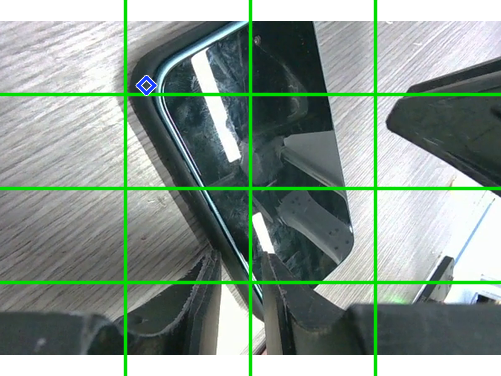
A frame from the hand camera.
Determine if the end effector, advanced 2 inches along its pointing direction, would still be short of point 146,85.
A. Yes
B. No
B. No
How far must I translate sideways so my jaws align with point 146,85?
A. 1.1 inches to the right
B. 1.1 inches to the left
B. 1.1 inches to the left
